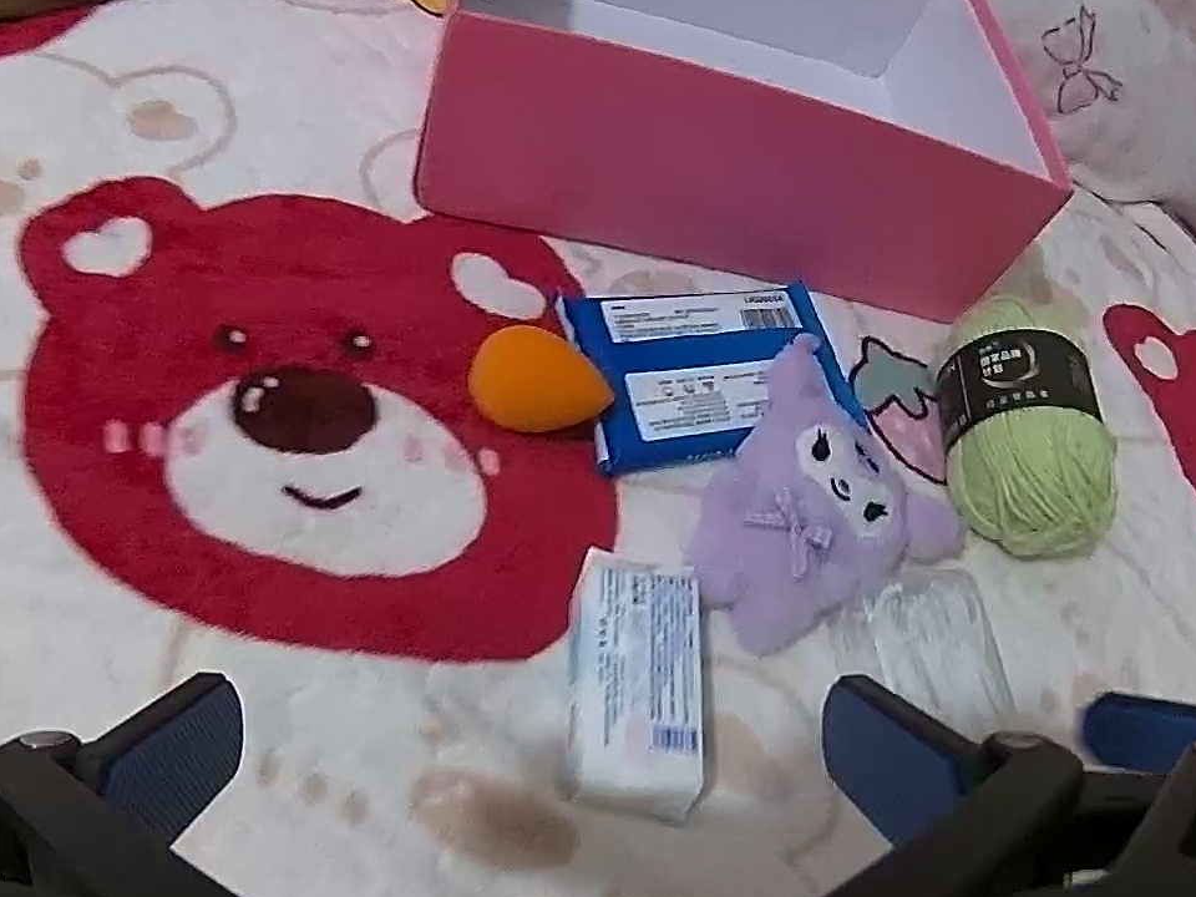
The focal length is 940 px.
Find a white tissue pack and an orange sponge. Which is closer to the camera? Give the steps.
White tissue pack: at (640, 695), depth ~ 31.5 cm
Orange sponge: at (535, 378), depth ~ 35.6 cm
Depths: 31.5 < 35.6
Closer to the camera: white tissue pack
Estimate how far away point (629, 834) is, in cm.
29.6
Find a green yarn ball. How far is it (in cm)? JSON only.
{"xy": [1033, 434], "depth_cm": 35.7}
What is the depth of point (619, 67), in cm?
32.7
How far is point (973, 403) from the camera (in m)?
0.384
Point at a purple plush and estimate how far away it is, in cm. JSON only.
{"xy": [815, 515], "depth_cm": 34.5}
